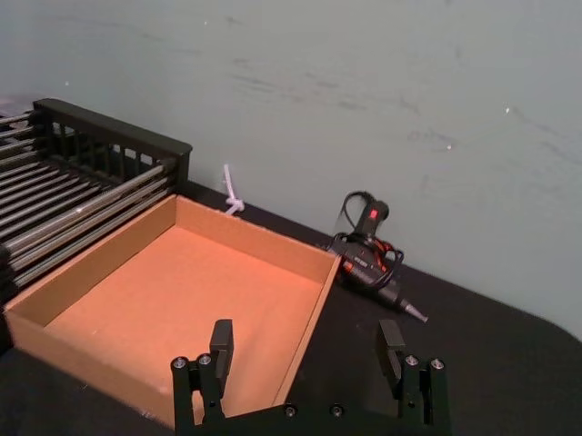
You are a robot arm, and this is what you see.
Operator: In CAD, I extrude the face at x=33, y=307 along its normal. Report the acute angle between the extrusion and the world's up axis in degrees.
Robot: 89
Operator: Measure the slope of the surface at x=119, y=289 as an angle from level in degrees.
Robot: 1
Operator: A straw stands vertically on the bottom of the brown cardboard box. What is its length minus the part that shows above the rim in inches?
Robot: 1.5
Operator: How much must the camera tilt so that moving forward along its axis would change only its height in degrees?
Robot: 59
